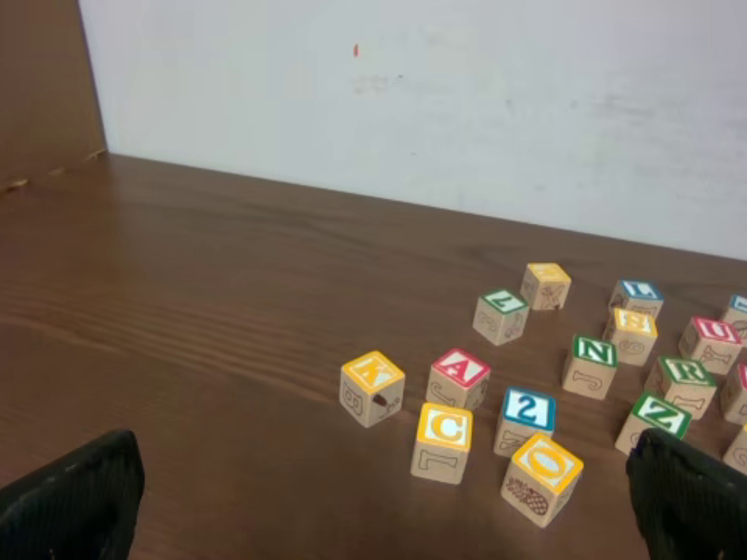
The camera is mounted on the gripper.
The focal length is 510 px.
the block near <545, 467> lateral side relative to the gripper:
Right
the yellow-faced cube near <545, 287> L/R of the fingertips:
Right
wrist image vertical delta from the tool axis to the block near <545, 467>:
13.3 cm down
the block near <545, 467> offset from the gripper tips along pointing direction:
12.4 cm
